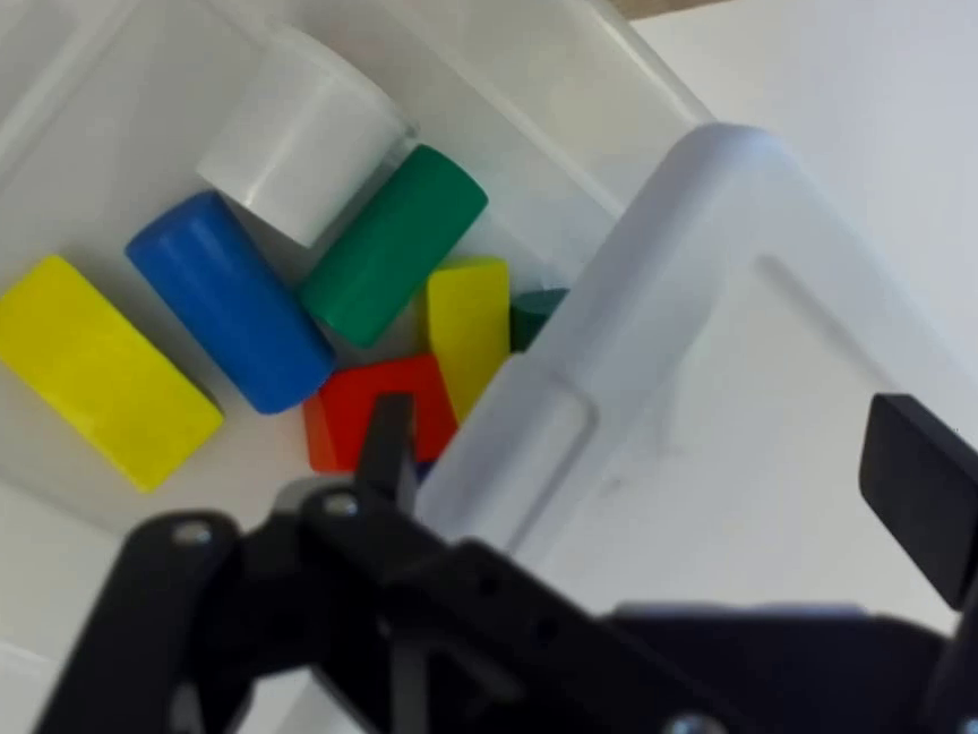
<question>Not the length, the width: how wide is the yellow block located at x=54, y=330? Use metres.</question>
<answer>0.029 metres</answer>
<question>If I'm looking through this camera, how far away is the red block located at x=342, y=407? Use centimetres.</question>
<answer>24.5 centimetres</answer>
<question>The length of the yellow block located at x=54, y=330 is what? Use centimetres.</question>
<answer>6.4 centimetres</answer>
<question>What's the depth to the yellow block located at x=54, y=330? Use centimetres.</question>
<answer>22.1 centimetres</answer>
